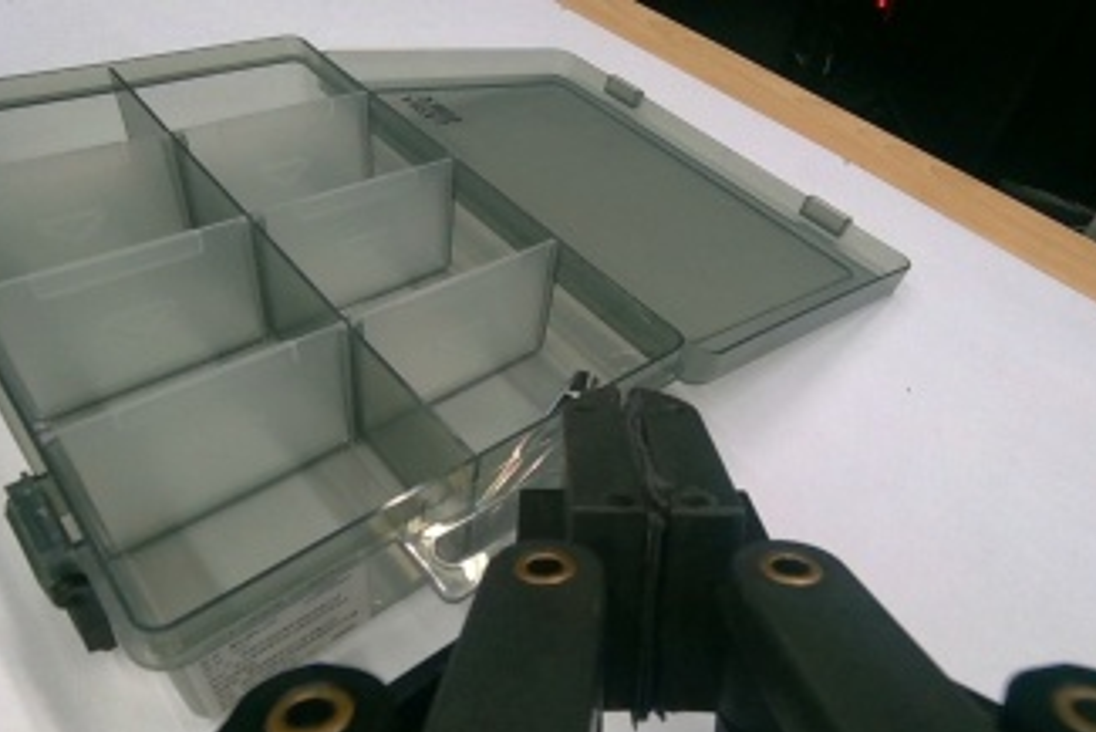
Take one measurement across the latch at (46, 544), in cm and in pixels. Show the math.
Physical size ≈ 3.5 cm
Edges: (17, 479), (93, 648)
Size in the image = √((93 - 17)² + (648 - 479)²) = 185 px
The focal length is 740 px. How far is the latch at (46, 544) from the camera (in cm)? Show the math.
Distance from the camera = focal length · physical size / size in the image = 740 · 3.5 / 185 = 14.0 cm
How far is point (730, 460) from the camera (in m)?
0.210
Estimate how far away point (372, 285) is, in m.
0.231
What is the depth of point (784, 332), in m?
0.244
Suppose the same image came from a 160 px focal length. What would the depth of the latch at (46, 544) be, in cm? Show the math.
Distance from the camera = focal length · physical size / size in the image = 160 · 3.5 / 185 = 3.0 cm
